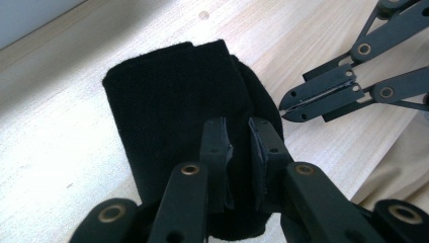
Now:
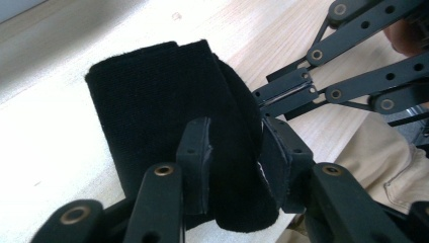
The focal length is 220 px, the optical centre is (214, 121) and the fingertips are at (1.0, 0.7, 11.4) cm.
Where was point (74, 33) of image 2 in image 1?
[103, 36]
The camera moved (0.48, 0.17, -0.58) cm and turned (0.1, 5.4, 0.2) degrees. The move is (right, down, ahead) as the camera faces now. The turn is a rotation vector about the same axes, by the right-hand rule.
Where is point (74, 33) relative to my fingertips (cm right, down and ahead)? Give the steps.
In image 1: (103, 36)
Lens distortion: small
With the camera's turn undone = (103, 36) rotated by (-0.1, -5.4, -0.2) degrees = (75, 32)
Parallax in x = 75 − 74 = 1 px, too small to triangulate
Estimated depth ≈ 12.1 cm
Right of the camera = (x − centre x) × depth / focal length = (74 − 214) × 12.1 / 220 = -7.7 cm
Down from the camera = (y − centre y) × depth / focal length = (33 − 121) × 12.1 / 220 = -4.8 cm
Offset = (right, down, depth) − fingertips = (-7.7, -4.8, 12.1) − (1.0, 0.7, 11.4) = (-8.7, -5.5, 0.7) cm
Between the fingers? no
